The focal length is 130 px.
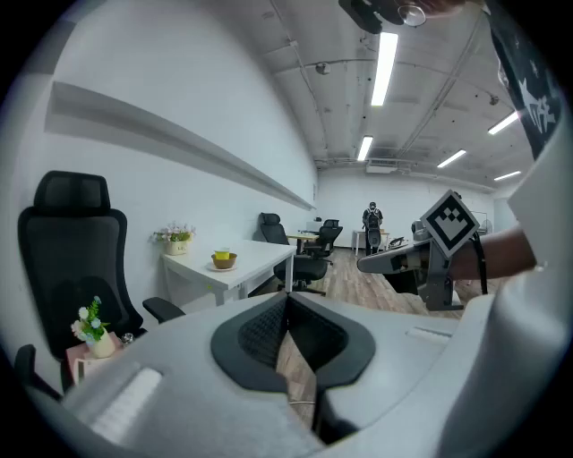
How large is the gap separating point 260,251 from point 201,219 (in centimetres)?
50.3

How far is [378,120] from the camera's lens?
2.24 metres

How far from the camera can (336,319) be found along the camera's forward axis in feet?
0.21

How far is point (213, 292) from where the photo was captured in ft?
1.45

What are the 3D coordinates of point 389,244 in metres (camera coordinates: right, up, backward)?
(3.350, -0.555, -3.718)

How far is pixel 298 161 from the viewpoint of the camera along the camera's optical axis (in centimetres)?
258.9

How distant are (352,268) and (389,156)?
159.53 inches

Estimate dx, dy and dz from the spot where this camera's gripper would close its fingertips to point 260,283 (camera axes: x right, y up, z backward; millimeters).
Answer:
(-365, -743, -1719)

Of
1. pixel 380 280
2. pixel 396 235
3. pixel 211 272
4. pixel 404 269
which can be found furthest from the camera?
pixel 396 235

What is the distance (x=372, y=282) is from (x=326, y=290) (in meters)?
0.91

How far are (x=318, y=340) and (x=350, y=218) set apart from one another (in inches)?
200.10

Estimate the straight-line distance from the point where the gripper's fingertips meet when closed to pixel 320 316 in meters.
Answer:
0.04

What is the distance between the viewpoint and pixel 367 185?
4.39 m

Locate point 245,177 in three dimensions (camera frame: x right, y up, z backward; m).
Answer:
(-0.423, 0.528, -1.344)

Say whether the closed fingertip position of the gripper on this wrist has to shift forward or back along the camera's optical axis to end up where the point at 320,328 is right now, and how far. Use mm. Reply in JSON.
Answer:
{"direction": "back", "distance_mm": 40}

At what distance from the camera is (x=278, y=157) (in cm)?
172.0

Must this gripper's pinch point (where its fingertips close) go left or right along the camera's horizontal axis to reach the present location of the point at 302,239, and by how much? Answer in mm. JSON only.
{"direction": "right", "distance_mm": 257}

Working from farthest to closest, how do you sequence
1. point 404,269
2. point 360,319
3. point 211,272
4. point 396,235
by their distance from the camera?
point 396,235, point 211,272, point 404,269, point 360,319

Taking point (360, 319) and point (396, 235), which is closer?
point (360, 319)

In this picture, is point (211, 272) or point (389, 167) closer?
point (211, 272)

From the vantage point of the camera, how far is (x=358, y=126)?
2569 mm

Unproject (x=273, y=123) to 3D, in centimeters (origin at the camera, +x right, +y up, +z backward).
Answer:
(-16.3, 136.3, -151.4)

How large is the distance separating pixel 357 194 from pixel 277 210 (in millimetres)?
3739

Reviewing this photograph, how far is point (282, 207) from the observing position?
7.550ft

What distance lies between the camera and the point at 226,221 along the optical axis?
1.15 m

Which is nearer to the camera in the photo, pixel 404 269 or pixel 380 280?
pixel 404 269

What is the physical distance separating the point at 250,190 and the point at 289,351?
1.58 m
